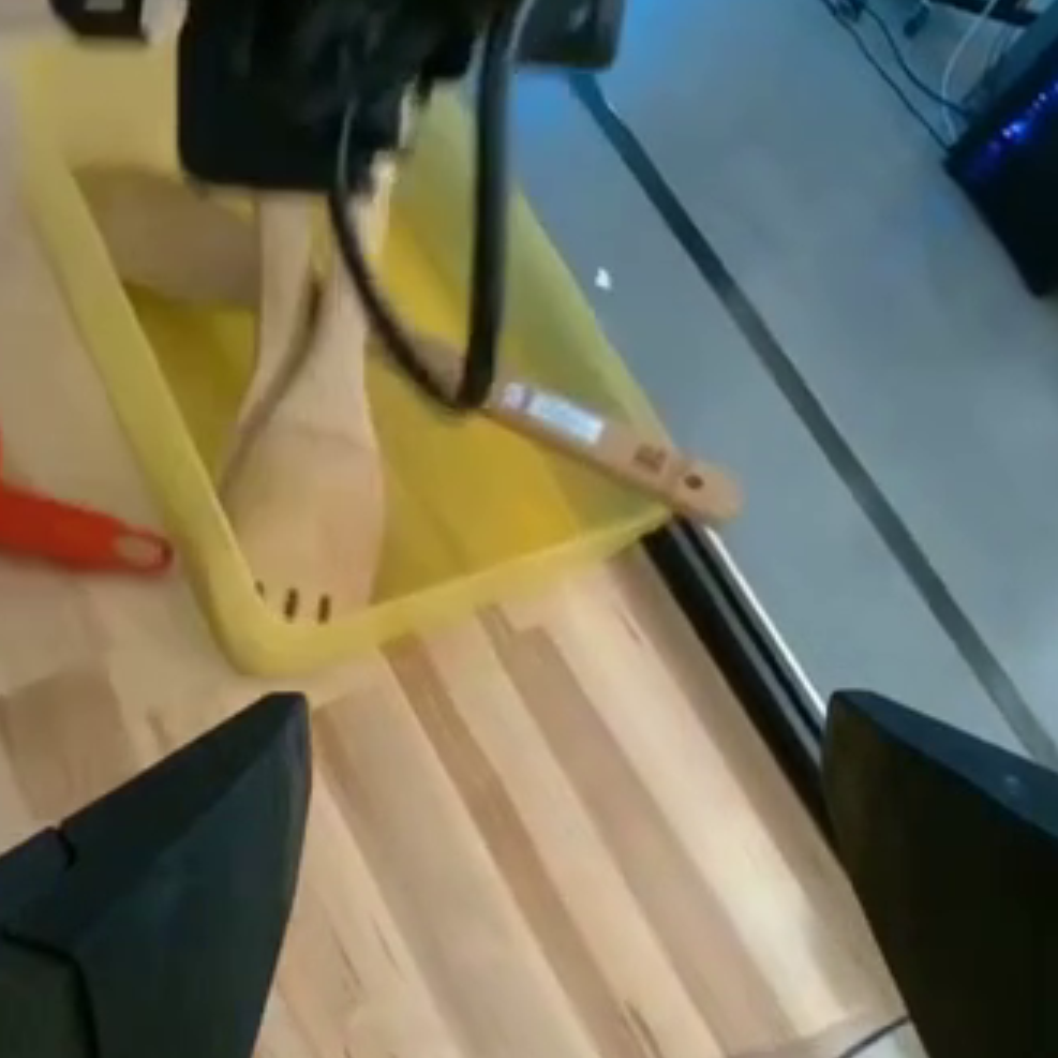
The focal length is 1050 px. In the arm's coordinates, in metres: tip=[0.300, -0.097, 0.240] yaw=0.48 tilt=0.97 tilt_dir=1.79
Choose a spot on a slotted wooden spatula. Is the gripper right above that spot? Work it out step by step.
Slotted wooden spatula: at (307, 490)
Going straight down, the gripper lands at: (223, 1042)
Error right in the image: about 0.000 m
Error up in the image: about 0.178 m
Image right, in the arm's axes = (cos(yaw), sin(yaw)) = (cos(0.48), sin(0.48)) = (0.887, 0.462)
Image up, in the arm's axes = (-sin(yaw), cos(yaw)) = (-0.462, 0.887)
Move = error right * image right + error up * image up = 0.000 * (0.887, 0.462) + 0.178 * (-0.462, 0.887) = (-0.082, 0.158) m
Goal = tip + move = (0.300, -0.097) + (-0.082, 0.158) = (0.218, 0.061) m
Distance to move = sqrt((-0.082)^2 + 0.158^2) = 0.178 m
Lined up (within 0.02 m)? 0.178 >= 0.02, so no
